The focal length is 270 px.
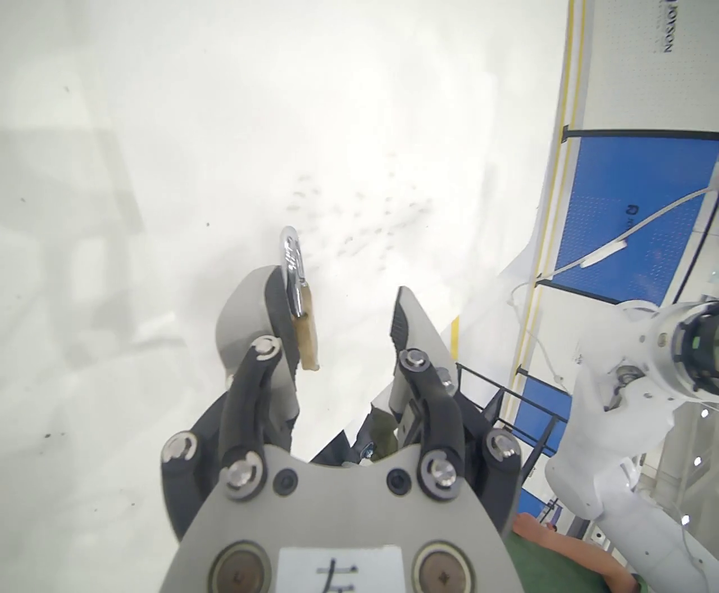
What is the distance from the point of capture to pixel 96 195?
0.10 m

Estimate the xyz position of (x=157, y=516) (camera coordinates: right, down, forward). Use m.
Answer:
(-0.134, 0.153, 0.173)

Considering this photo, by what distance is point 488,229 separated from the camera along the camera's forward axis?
1.147ft

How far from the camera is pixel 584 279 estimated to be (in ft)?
8.64

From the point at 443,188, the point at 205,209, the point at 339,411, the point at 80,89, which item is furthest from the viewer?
the point at 339,411

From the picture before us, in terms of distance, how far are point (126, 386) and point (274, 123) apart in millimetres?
154

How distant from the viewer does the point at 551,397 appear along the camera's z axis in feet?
10.96

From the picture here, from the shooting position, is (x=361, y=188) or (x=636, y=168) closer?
(x=361, y=188)

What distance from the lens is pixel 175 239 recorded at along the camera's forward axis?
0.12m

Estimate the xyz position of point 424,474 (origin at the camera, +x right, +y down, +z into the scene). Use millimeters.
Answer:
(17, 41, 60)

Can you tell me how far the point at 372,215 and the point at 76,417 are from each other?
20.6cm

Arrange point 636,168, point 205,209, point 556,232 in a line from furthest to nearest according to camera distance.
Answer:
point 556,232 > point 636,168 > point 205,209

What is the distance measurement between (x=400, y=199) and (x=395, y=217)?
0.048 ft

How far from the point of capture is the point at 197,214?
125 millimetres

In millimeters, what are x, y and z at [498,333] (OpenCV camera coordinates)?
(1569, 381, 2796)

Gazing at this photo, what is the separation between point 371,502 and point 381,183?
0.19 m

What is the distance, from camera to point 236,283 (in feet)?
0.49

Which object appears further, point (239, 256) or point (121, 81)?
point (239, 256)

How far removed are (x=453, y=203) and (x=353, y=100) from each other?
0.495 feet

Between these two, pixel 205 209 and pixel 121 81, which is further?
pixel 205 209

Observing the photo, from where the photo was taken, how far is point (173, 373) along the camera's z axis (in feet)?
0.48

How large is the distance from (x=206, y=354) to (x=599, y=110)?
3.08 metres

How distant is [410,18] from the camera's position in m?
0.16
